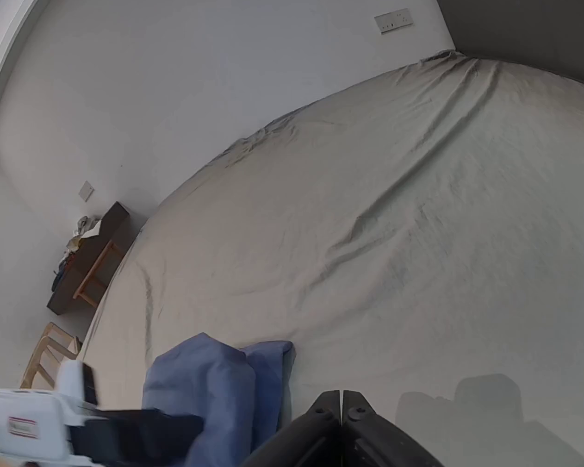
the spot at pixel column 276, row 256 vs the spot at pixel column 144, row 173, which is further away the spot at pixel column 144, row 173
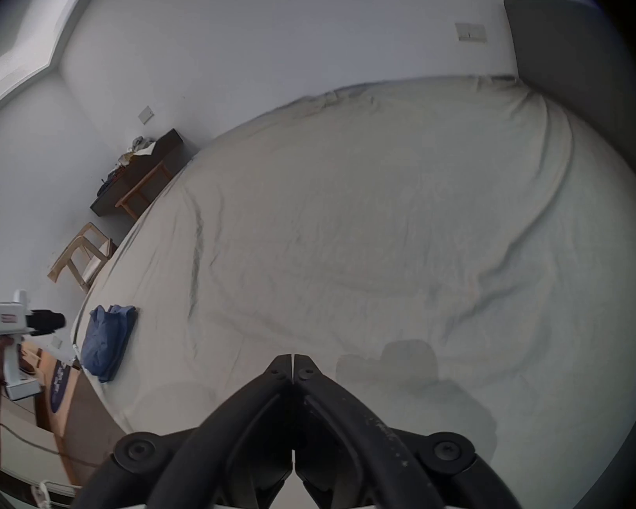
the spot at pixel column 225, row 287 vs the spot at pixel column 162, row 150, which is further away the spot at pixel column 162, row 150
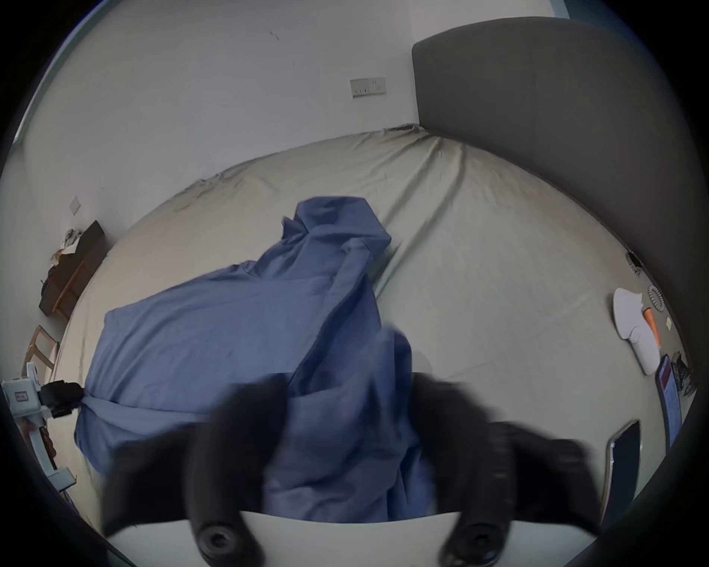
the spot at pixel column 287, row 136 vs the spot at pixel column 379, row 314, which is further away the spot at pixel column 287, row 136
